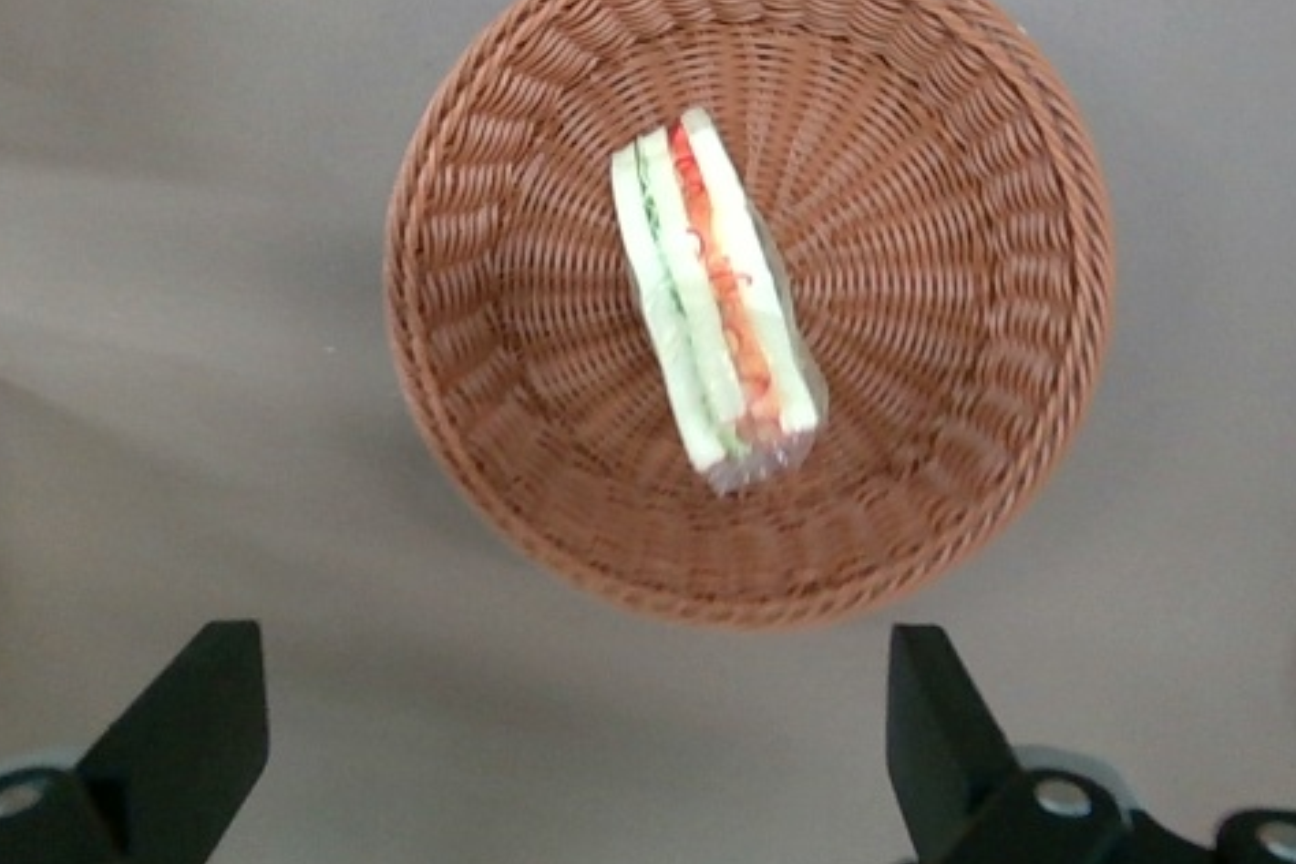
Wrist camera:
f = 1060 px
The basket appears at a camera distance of 447 millimetres.
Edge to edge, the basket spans 289 millimetres.
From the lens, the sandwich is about 391 millimetres away.
